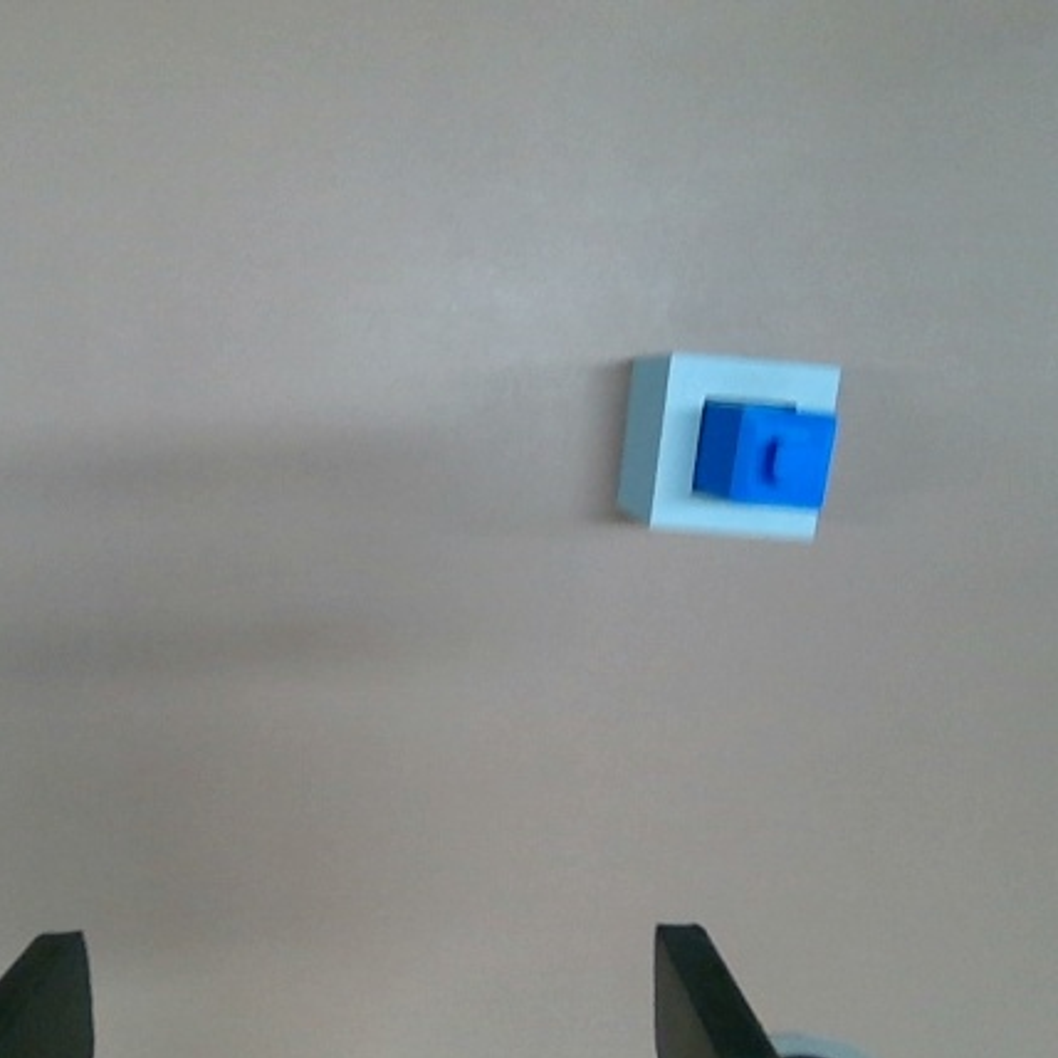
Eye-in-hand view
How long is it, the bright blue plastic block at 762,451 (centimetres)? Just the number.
6.6
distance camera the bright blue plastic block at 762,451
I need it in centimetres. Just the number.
45.0
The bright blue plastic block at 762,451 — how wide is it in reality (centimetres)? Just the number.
4.5
